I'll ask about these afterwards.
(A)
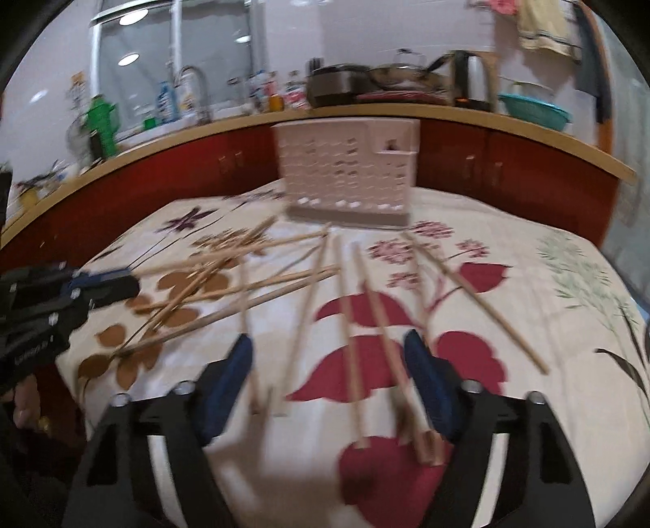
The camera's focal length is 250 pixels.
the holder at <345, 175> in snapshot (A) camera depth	11.6 inches
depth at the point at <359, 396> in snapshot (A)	5.8 inches
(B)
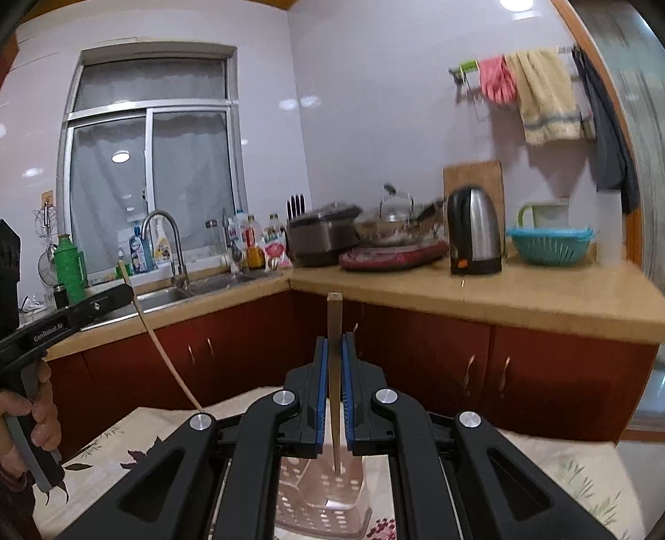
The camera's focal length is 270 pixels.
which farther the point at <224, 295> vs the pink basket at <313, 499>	the point at <224, 295>
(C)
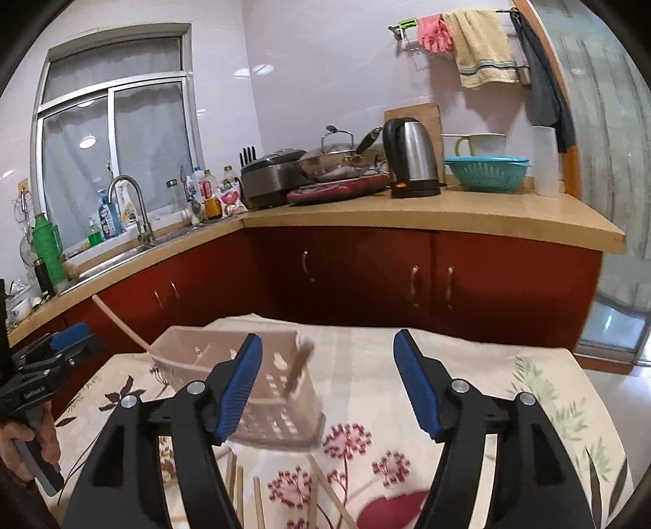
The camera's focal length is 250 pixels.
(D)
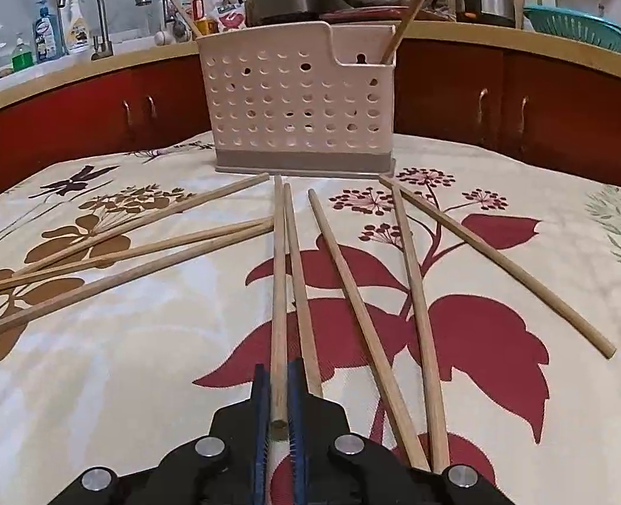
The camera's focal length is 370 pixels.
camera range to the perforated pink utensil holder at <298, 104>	12.3 inches
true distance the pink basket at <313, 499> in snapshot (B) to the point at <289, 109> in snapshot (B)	76.1 inches
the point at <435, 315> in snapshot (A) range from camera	7.8 inches
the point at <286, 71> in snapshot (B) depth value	60.3 inches
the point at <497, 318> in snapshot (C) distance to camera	17.1 inches
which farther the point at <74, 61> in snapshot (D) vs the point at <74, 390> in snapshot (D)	the point at <74, 61> in snapshot (D)
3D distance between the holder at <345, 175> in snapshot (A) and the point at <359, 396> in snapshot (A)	9.9 inches
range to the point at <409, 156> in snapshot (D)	15.6 inches
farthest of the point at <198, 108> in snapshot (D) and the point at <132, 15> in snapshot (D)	the point at <132, 15> in snapshot (D)
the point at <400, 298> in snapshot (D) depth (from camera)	7.3 inches
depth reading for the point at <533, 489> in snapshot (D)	3.5 inches
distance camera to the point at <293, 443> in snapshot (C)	9.4 inches
